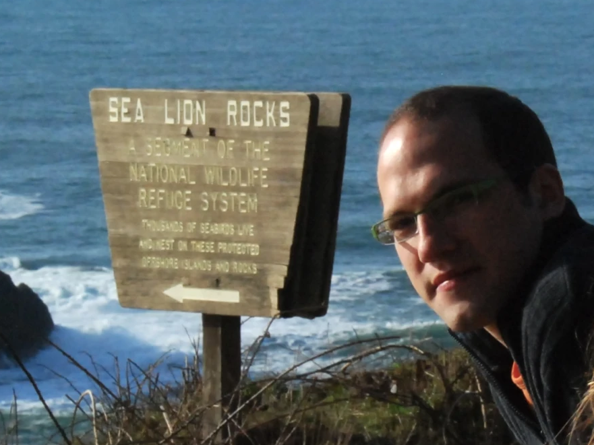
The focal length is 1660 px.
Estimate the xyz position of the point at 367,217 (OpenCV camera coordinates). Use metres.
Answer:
(1.71, -0.11, 40.11)

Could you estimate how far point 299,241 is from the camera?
6.26 m

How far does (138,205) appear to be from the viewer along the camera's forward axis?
21.4ft

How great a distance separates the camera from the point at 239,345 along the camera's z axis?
21.9ft

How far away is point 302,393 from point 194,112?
1.59 meters

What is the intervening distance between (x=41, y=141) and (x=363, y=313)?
40656mm

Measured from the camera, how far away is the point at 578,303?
3.13m

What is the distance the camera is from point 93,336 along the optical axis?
98.5 ft

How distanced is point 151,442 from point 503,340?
4.45ft

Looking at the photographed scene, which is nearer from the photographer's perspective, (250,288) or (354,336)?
(250,288)

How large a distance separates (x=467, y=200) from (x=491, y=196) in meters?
0.05

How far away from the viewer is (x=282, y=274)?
622 cm

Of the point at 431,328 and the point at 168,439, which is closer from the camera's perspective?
the point at 168,439

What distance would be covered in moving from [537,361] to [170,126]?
343cm

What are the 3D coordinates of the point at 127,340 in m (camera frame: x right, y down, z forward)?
(-2.97, 2.08, 29.45)

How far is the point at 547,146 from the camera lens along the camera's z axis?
3360 mm

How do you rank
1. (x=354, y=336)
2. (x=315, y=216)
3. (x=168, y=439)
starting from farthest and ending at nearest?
(x=354, y=336) → (x=315, y=216) → (x=168, y=439)

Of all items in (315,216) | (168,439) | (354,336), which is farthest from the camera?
(354,336)

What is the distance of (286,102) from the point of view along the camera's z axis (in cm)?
612

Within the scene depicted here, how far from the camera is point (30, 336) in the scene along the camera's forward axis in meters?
26.4

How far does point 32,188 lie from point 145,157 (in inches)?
1917

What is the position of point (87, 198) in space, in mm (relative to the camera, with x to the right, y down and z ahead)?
(-6407, -736, 51409)
